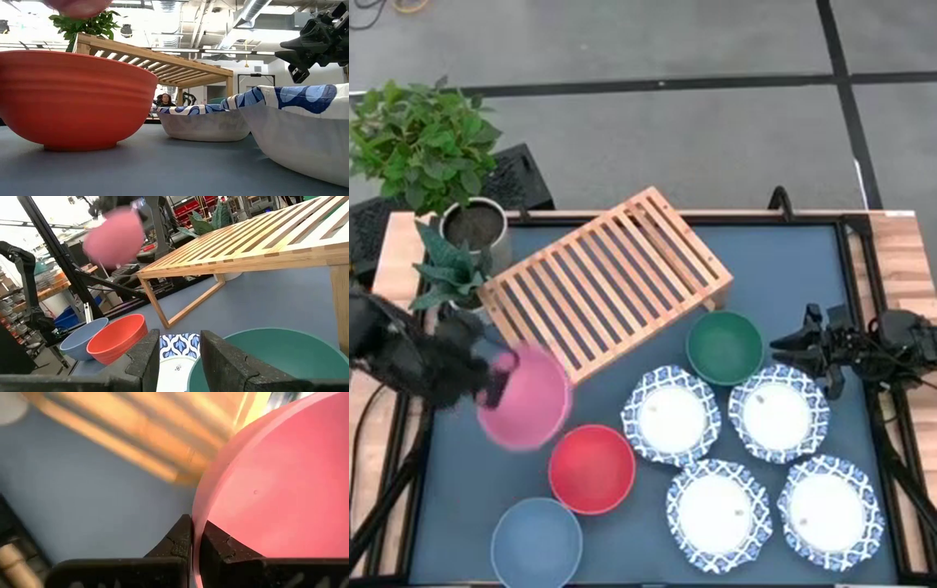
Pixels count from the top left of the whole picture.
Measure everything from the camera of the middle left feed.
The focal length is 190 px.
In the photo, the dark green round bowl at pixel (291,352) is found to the right of the gripper.
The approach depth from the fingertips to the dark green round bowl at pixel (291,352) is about 102 millimetres.
